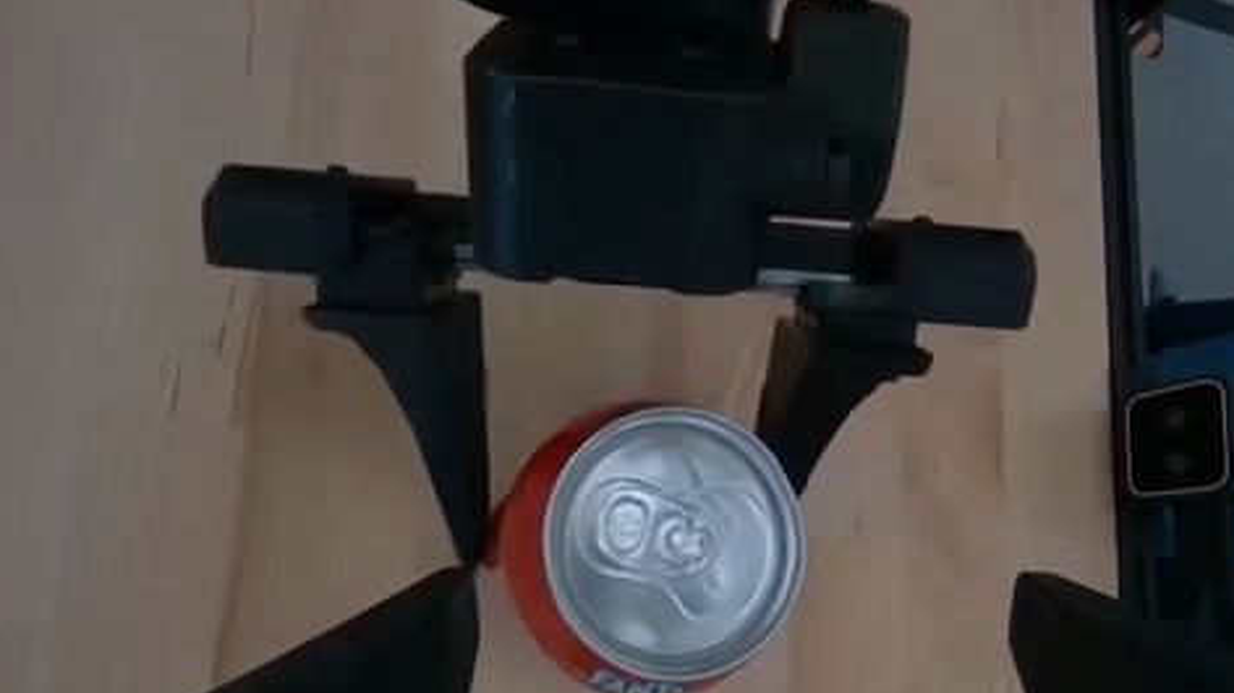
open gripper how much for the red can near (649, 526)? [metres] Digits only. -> 0.061
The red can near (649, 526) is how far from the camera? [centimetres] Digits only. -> 16.8
